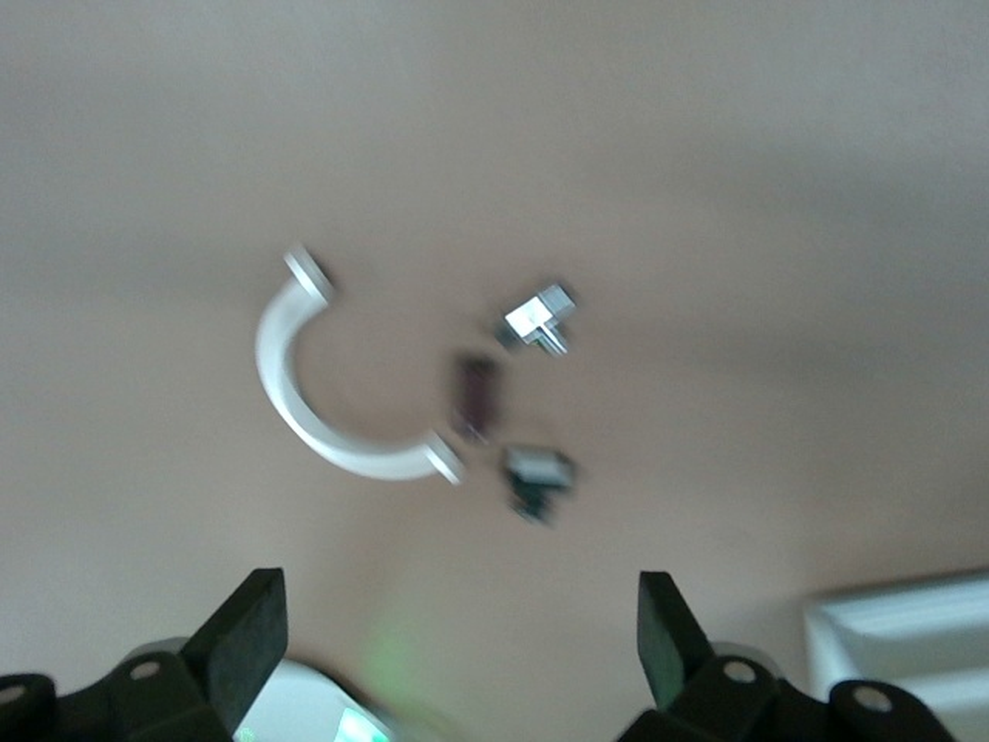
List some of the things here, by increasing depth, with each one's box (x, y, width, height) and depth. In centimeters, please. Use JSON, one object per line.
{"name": "white curved handle", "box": [255, 246, 207, 238], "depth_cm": 42.2}
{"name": "silver metal connector", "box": [498, 283, 78, 73], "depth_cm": 42.4}
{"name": "black plastic part", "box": [453, 356, 48, 88], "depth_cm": 44.6}

